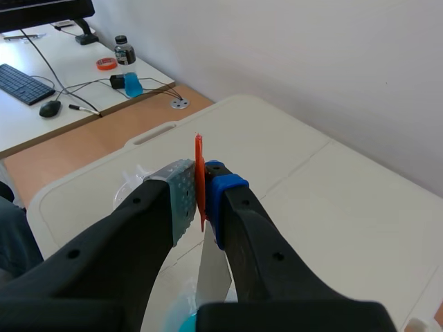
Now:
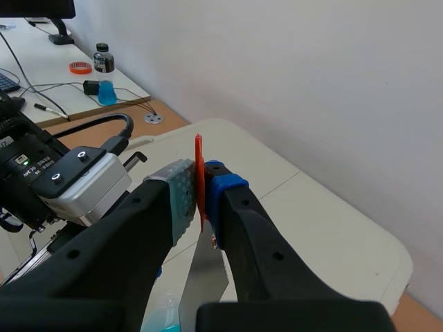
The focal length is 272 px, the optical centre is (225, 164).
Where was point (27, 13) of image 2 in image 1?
[52, 18]
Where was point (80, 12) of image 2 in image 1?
[100, 9]
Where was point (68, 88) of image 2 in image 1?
[97, 86]
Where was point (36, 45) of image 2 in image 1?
[65, 49]
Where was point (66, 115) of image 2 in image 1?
[97, 112]
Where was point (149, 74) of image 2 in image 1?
[171, 59]
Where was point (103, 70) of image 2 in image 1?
[125, 63]
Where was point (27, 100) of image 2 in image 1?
[62, 102]
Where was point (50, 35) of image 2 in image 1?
[76, 37]
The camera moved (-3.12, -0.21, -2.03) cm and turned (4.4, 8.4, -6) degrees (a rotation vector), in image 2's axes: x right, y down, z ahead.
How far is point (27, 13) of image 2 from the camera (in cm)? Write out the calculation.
Same point in image 1: (52, 18)
Lens distortion: small
With the camera's turn undone = (52, 18) rotated by (-4.4, -8.4, 6) degrees = (16, 10)
Shift in x = 16 - 27 = -11 px
Pixels from centre = 16 - 225 = -209 px
Depth = (focal length * move right - pixels from centre * move ahead) / shift = (272 * (-3.12) - (-209) * (-2.03)) / (-11) = (-848.64 - 424.27) / (-11) = -1272.91 / (-11) = 115.7 cm
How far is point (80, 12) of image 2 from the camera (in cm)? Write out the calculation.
Same point in image 1: (100, 9)
Lens distortion: small
With the camera's turn undone = (100, 9) rotated by (-4.4, -8.4, 6) degrees = (72, 11)
Shift in x = 72 - 80 = -8 px, too small to triangulate
Depth ≈ 138.5 cm
